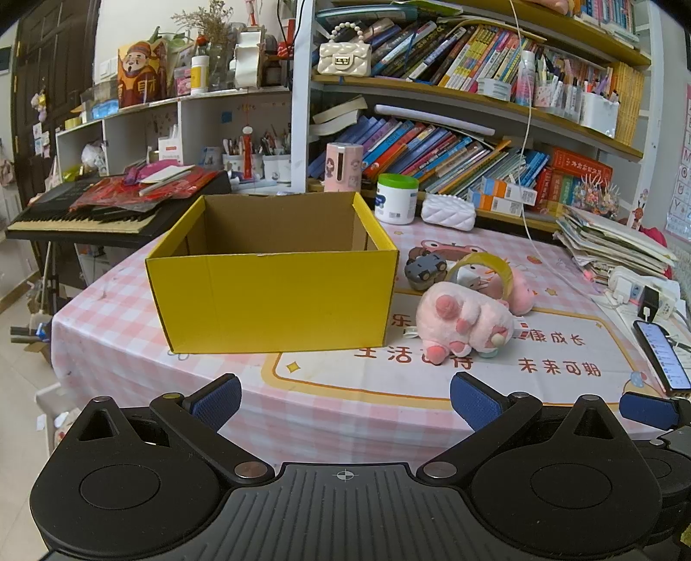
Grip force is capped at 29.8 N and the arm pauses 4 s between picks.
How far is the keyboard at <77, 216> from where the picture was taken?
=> The keyboard at <77, 216> sits about 67.0 cm away.
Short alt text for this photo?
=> Cluttered table in front of bookshelves
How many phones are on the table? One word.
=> One
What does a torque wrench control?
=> How tightly a fastener is turned
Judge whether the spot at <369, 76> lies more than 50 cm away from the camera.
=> Yes
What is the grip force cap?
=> 29.8 N
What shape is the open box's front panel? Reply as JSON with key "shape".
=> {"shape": "rectangular"}
